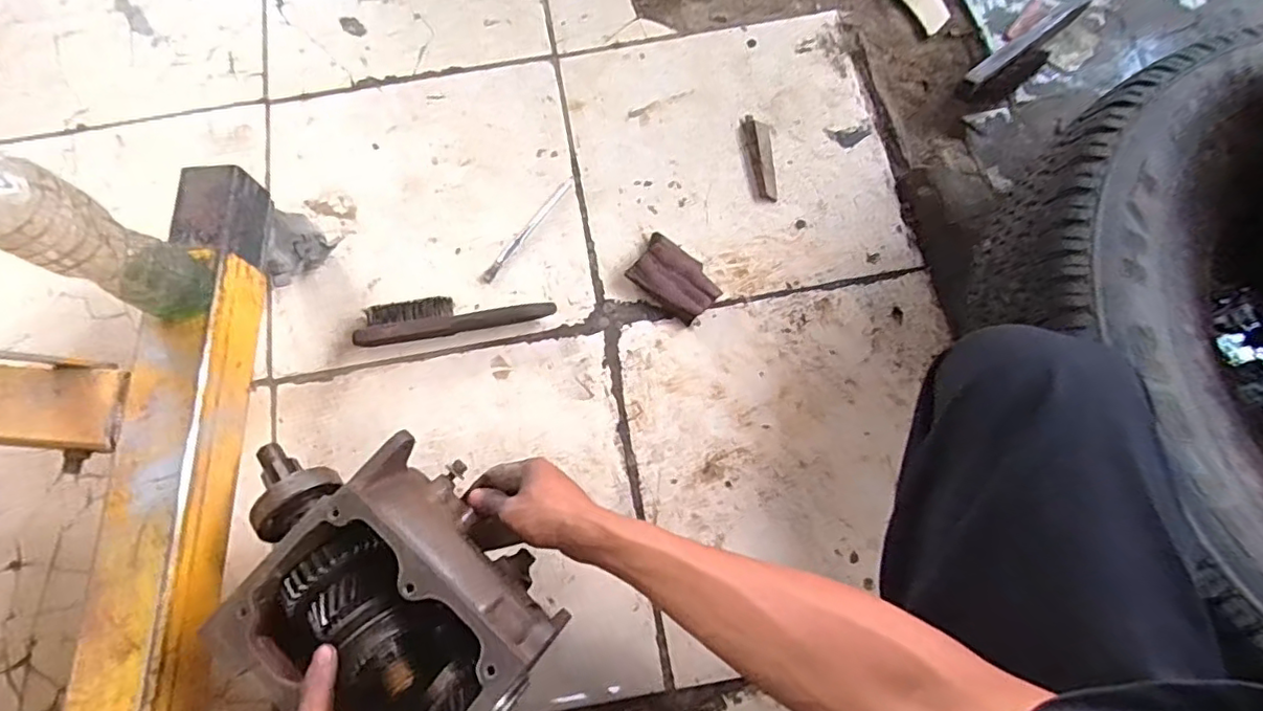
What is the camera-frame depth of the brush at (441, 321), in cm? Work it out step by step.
Edge pixels: (352, 334), (555, 304)
True span across the line of sight ≈ 24.5 cm
Span in the image = √((555 - 352)² + (334 - 304)²) = 205 px
Focal length ≈ 610 px
Depth = focal length · true span / span in the image = 610 · 24.5 / 205 = 72.9 cm
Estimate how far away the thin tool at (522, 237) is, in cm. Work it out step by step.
Edge pixels: (573, 179), (482, 282)
True span across the line of sight ≈ 17.3 cm
Span in the image = √((573 - 482)² + (282 - 179)²) = 137 px
Depth = focal length · true span / span in the image = 610 · 17.3 / 137 = 77.0 cm
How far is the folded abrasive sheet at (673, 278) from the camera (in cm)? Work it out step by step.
Edge pixels: (644, 248), (713, 306)
True span across the line of sight ≈ 10.9 cm
Span in the image = √((713 - 644)² + (306 - 248)²) = 90 px
Depth = focal length · true span / span in the image = 610 · 10.9 / 90 = 73.9 cm
